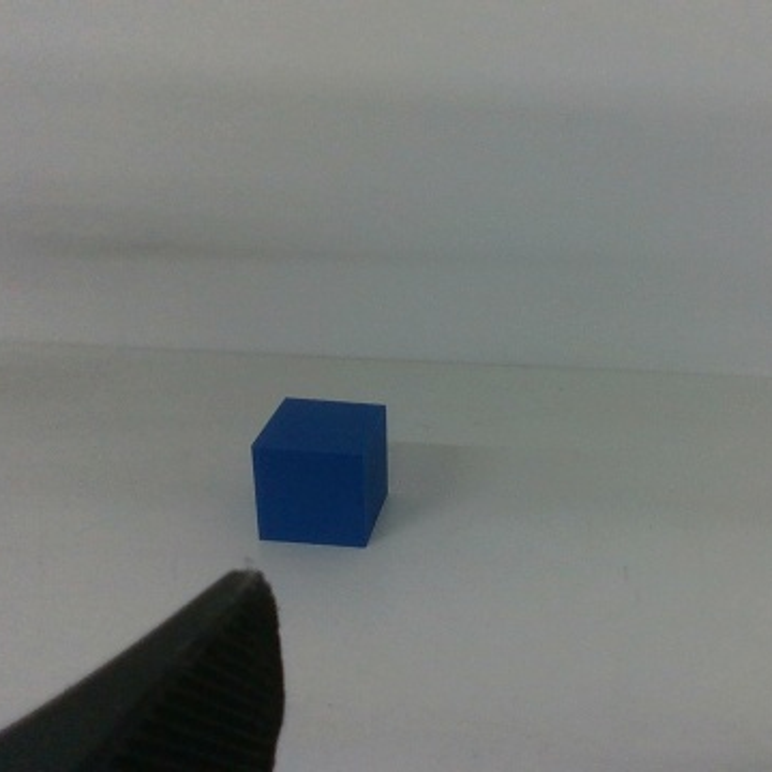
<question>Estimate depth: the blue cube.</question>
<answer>Approximately 43.5 centimeters.</answer>
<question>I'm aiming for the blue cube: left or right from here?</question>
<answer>Left, I think.</answer>
